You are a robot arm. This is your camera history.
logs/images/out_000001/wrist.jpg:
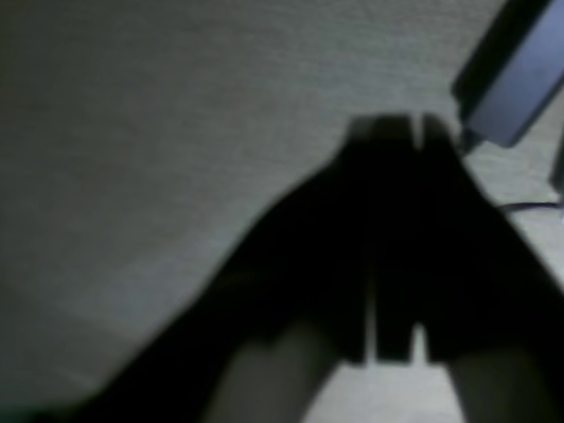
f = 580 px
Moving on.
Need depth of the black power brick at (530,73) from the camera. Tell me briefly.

About 58.6 cm from the camera.

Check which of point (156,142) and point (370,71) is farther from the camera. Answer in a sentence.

The farther one is point (156,142).

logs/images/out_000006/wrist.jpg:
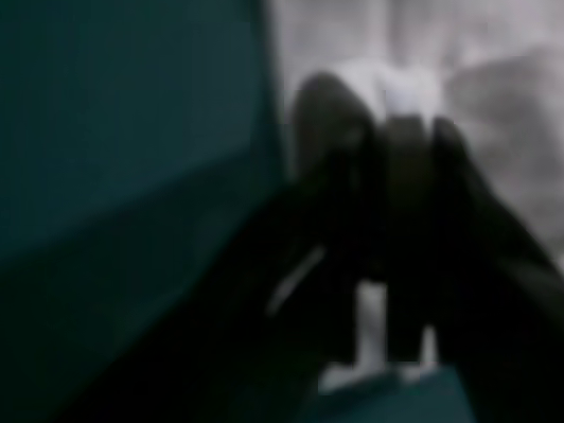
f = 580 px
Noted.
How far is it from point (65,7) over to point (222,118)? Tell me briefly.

approx 4.2 cm

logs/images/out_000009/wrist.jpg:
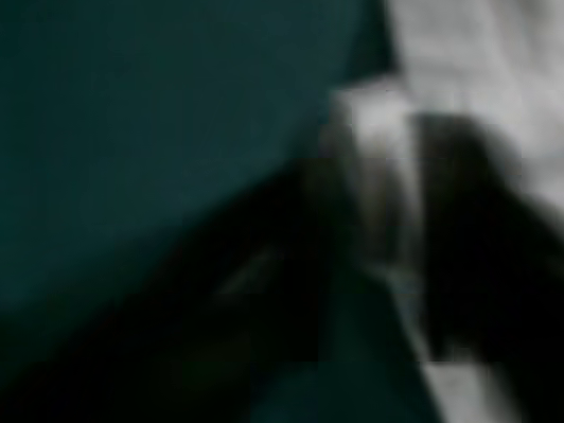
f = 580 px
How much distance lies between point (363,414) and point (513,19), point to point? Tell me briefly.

Around 11.5 cm, point to point.

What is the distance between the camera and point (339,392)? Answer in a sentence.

The camera is 15.9 cm from point (339,392).

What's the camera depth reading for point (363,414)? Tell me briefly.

Close to 15.8 cm.

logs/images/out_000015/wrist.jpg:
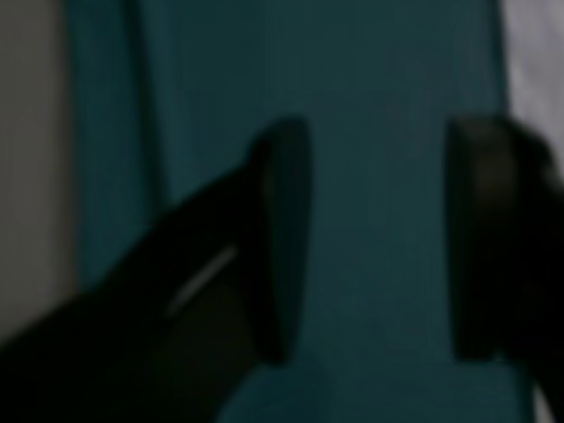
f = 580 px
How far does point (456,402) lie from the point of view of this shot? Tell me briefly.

Depth: 18.4 cm.

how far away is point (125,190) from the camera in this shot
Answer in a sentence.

It's about 19.9 cm away.

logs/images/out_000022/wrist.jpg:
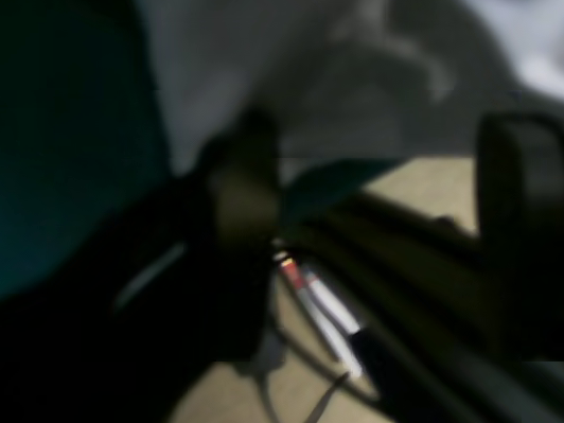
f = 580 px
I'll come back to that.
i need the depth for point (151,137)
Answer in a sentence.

I'd say 12.8 cm.

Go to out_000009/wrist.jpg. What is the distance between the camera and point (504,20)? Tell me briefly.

Looks like 14.6 cm.

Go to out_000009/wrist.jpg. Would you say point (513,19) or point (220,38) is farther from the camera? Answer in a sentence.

Point (220,38) lies farther out.

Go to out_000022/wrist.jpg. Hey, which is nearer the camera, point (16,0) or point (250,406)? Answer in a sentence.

Point (16,0) is in front.

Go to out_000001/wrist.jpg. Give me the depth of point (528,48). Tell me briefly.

57.1 cm or so.

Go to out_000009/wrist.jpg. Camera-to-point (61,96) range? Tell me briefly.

About 17.4 cm from the camera.

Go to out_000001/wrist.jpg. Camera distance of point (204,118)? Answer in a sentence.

I'd say 80.2 cm.

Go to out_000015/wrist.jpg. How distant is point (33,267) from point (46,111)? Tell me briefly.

About 5.0 cm, straight-line.

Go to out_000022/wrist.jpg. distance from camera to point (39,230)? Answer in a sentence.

I'd say 13.0 cm.

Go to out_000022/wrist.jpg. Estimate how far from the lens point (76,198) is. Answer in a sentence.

Its depth is about 13.0 cm.

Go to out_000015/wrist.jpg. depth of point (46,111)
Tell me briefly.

Roughly 20.3 cm from the viewpoint.

